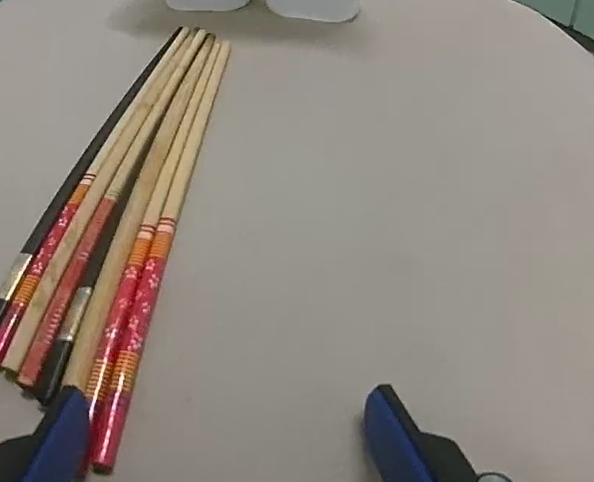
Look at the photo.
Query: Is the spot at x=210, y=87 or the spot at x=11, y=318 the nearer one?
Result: the spot at x=11, y=318
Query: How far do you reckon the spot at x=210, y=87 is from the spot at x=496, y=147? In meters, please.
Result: approx. 0.144 meters
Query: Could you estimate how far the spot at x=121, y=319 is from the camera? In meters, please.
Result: approx. 0.135 meters
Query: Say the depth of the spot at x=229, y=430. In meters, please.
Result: approx. 0.119 meters
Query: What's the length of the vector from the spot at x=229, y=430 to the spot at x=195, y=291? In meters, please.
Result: approx. 0.048 meters
